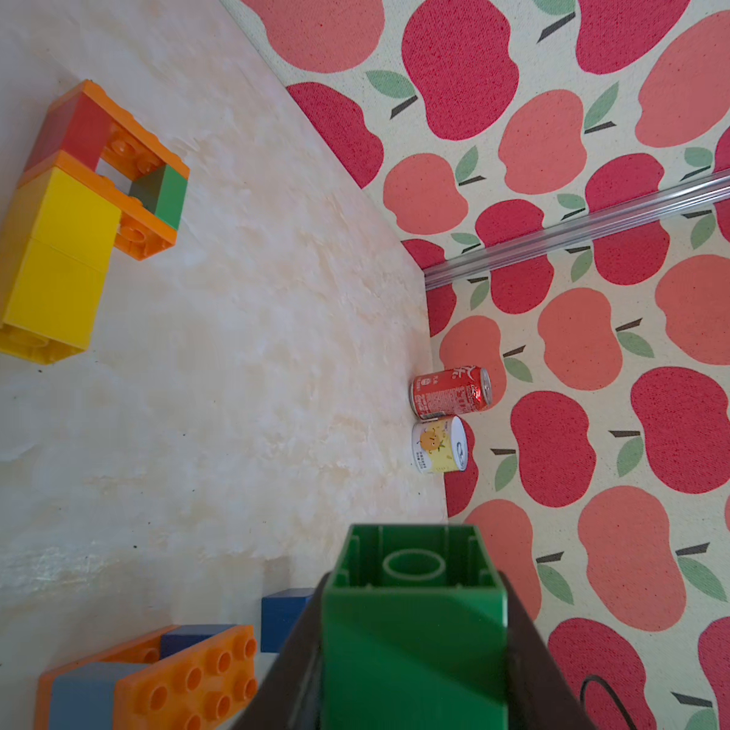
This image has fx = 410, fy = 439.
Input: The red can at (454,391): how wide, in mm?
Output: 63 mm
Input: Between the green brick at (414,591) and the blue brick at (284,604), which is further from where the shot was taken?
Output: The blue brick
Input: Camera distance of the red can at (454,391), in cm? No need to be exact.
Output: 60 cm
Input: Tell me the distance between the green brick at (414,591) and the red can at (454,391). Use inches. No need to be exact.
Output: 21 in
